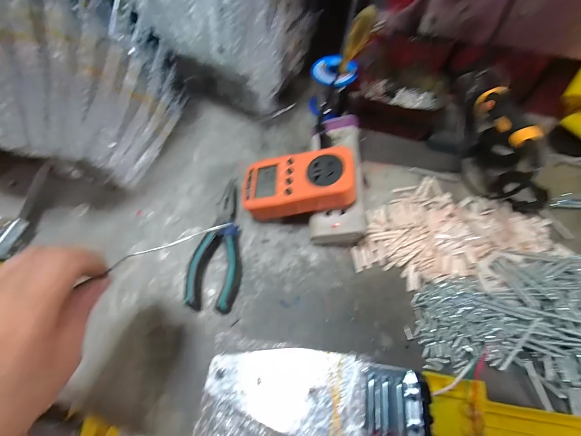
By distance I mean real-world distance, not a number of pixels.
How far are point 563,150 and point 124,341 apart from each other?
60.1 centimetres

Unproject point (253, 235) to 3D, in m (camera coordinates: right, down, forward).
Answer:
(-0.045, 0.021, 0.313)

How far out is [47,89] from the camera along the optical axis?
237 millimetres

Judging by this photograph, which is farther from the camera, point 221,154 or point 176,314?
point 221,154

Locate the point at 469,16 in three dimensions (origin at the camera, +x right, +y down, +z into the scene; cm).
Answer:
(21.8, -24.5, 31.5)

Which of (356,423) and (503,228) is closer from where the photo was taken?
(356,423)

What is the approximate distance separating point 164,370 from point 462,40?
20.40 inches

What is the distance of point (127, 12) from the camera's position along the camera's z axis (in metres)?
0.273

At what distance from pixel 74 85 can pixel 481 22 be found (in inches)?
18.09

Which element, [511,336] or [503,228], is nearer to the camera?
[511,336]

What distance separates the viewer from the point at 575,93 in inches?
12.73

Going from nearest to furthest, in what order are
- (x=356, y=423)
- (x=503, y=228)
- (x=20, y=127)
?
(x=356, y=423) < (x=20, y=127) < (x=503, y=228)

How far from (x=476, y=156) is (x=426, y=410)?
317 millimetres

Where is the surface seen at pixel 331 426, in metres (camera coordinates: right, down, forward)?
(0.033, 0.166, 0.207)

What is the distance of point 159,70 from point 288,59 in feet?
0.584

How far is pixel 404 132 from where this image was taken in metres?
0.377

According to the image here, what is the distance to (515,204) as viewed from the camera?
317 millimetres

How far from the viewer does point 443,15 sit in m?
0.323

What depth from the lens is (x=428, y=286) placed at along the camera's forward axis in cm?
28.0

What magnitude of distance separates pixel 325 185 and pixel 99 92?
0.260 metres

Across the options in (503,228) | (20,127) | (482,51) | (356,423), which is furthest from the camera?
(482,51)

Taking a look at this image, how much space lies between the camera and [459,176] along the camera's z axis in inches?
13.44

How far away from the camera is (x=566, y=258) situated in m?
0.277
